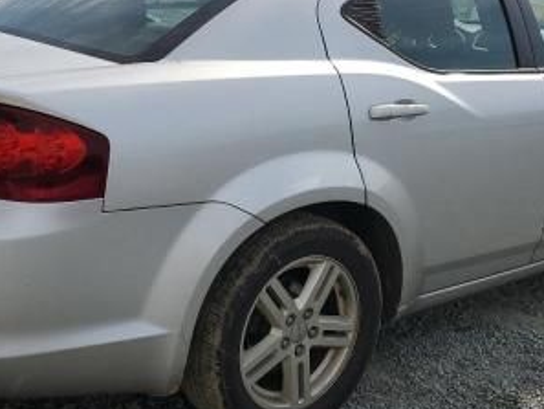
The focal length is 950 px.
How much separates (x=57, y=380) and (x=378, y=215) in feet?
3.73

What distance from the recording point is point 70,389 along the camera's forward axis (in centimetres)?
259

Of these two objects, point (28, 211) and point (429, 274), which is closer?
point (28, 211)

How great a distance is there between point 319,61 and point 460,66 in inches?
26.6

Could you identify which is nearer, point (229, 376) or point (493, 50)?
point (229, 376)

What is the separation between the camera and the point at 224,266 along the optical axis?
2.72 meters

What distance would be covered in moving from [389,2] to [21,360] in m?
1.69

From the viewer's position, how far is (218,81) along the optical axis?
2.70m

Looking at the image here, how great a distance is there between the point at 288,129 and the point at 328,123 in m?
0.16

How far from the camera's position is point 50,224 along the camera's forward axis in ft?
7.84

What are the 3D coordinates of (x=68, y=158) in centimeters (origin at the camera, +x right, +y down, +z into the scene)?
(-51, -12, 241)

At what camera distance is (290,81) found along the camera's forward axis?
2837 mm

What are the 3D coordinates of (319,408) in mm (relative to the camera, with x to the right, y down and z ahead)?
(152, 647, 3036)

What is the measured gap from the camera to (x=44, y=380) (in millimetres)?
2525

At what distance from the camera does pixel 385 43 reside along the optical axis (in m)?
3.16

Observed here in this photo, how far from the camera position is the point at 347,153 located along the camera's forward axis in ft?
9.61

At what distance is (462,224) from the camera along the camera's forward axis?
3.33 metres

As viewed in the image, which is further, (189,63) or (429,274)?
(429,274)

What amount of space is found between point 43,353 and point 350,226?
1122 mm

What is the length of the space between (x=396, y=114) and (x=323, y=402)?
0.95m

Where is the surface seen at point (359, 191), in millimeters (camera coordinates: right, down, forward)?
(272, -40, 2946)
